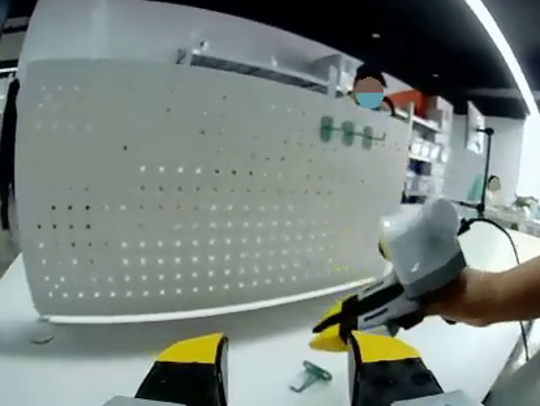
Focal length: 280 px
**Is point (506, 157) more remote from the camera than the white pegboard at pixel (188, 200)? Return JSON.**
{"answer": true}

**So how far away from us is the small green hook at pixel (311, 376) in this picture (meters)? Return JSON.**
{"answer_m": 0.299}

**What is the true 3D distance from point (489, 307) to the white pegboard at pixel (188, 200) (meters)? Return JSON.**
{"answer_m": 0.378}

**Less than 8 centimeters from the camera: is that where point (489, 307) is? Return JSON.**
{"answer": false}

